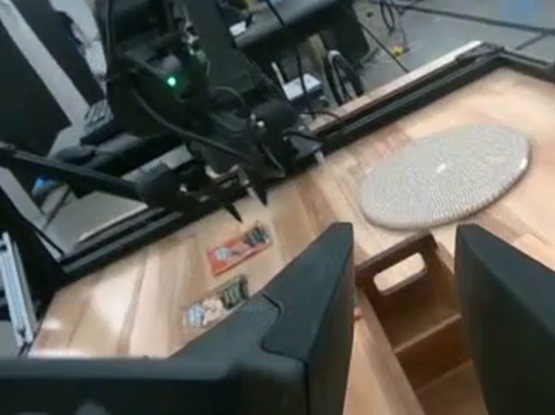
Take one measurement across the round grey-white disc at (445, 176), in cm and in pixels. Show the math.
Physical size ≈ 19.0 cm
Endpoints: (360, 205), (529, 149)
Apparent size = √((529 − 360)² + (205 − 149)²) = 178 px
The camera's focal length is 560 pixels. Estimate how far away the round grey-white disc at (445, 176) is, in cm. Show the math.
Depth = focal length × physical size ÷ apparent size = 560 × 19.0 ÷ 178 = 59.8 cm
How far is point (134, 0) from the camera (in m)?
0.528
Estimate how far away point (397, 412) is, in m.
0.368
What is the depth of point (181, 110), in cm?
51.7
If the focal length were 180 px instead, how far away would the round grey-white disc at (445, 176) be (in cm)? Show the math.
Depth = focal length × physical size ÷ apparent size = 180 × 19.0 ÷ 178 = 19.2 cm
